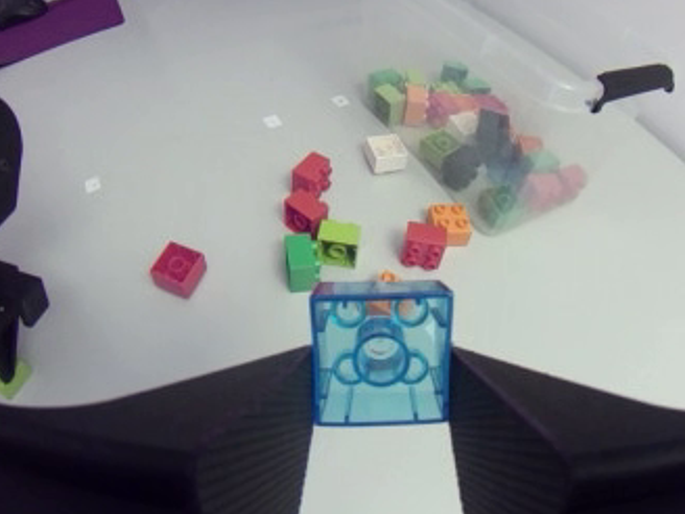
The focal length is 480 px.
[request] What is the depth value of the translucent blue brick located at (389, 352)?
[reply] 10.1 centimeters
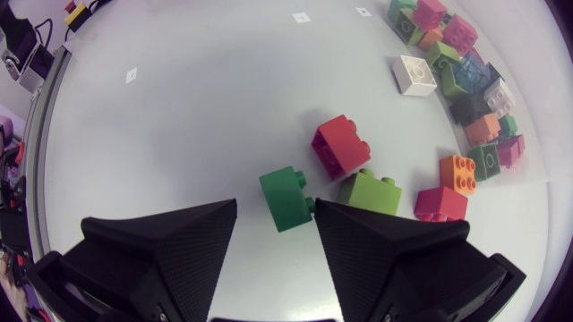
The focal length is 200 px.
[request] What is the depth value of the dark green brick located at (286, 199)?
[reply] 11.5 centimeters
